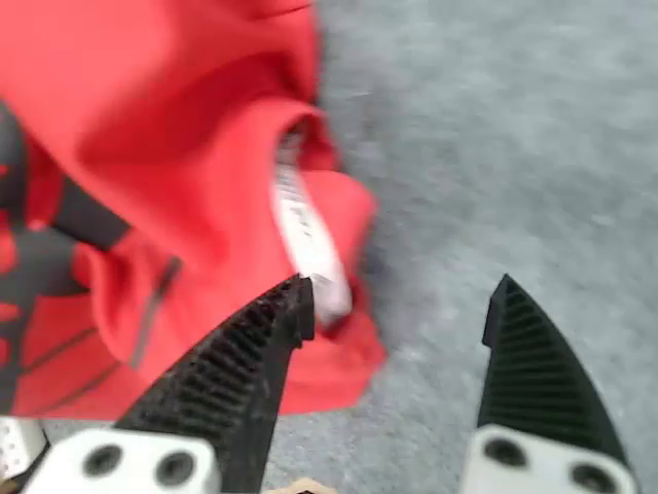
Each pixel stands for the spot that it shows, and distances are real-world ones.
the spot at (x=382, y=261) distance from the spot at (x=547, y=260): 69 mm
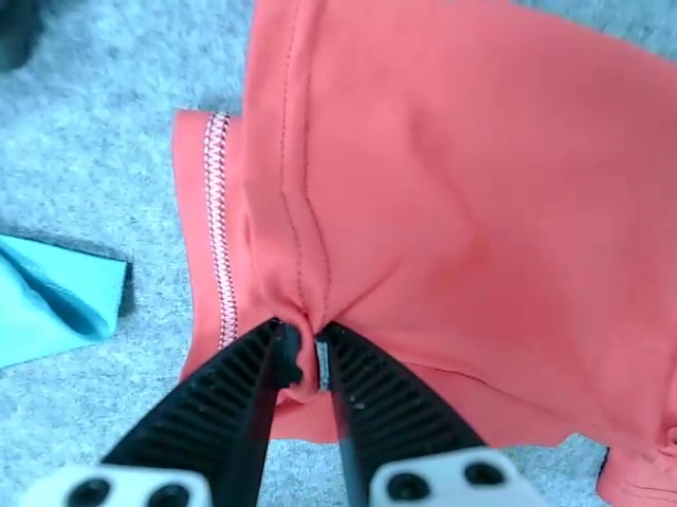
the spot at (x=425, y=18) distance from the red shirt near (x=455, y=180): 47 mm
